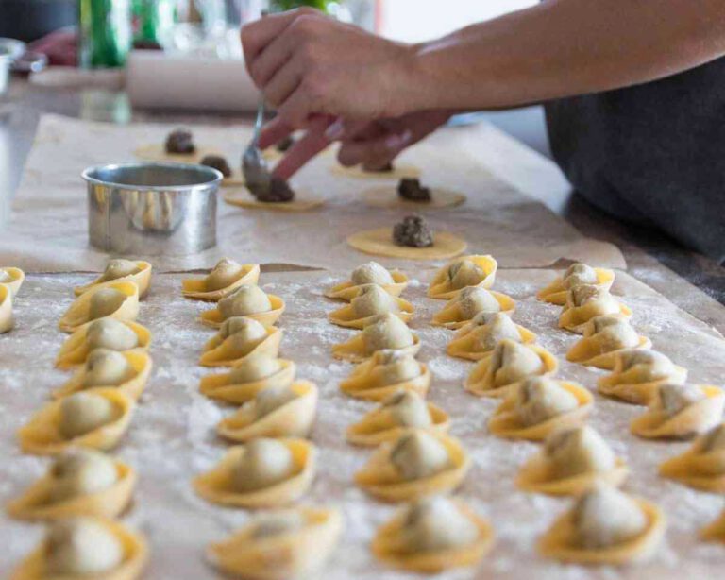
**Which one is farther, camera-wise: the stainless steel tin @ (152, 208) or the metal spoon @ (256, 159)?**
metal spoon

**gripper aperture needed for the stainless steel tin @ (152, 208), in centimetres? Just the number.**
7.1

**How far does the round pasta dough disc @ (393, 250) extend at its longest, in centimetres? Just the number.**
6.9

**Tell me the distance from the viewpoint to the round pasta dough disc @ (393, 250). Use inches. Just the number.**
37.1

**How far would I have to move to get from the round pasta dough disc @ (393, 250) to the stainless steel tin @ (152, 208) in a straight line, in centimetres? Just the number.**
14.5

